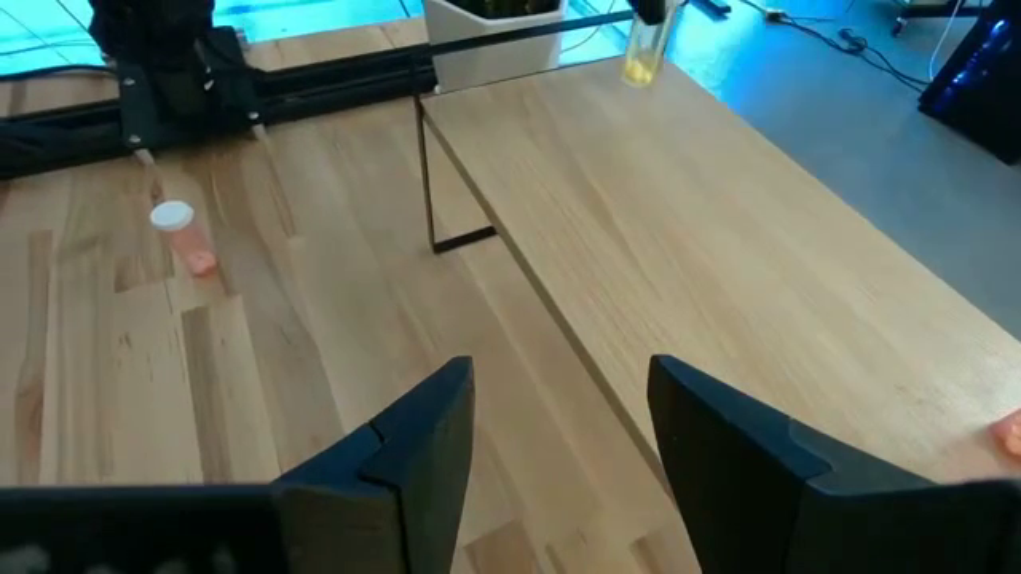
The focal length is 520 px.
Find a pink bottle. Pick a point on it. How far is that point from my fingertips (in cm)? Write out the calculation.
Where the fingertips would meet: at (571, 375), depth ≈ 10.9 cm
Pink bottle: at (171, 217), depth ≈ 38.1 cm
Forward = object depth - fingertip depth = 38.1 - 10.9 = 27.2 cm
Right of the fingertips ≈ -27.0 cm
Down from the fingertips ≈ -7.0 cm
Distance = sqrt(forward^2 + right^2 + down^2) = sqrt(27.2^2 + (-27.0)^2 + (-7.0)^2) = 39.0 cm
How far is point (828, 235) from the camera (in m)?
0.292
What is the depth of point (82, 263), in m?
0.420
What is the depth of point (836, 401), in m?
0.226
